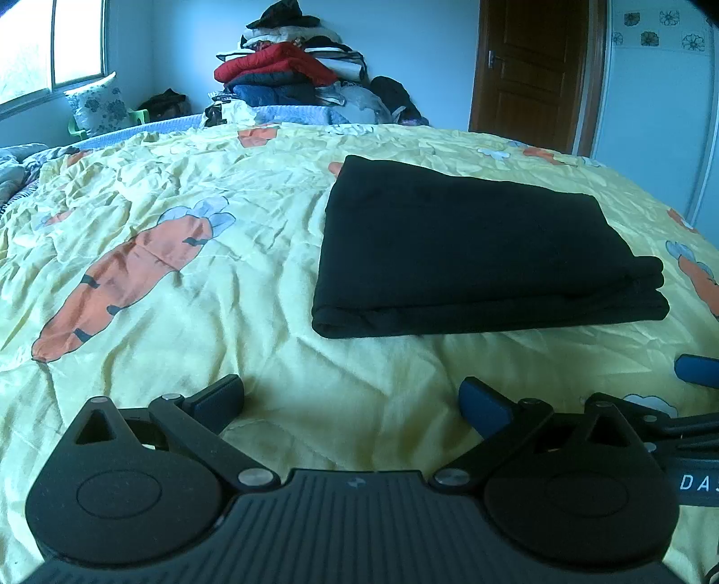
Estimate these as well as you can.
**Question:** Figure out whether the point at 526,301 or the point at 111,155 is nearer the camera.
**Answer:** The point at 526,301.

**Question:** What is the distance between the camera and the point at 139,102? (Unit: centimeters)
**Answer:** 194.8 cm.

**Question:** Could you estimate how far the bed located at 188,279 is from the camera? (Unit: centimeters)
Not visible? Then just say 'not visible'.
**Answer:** 21.1 cm.

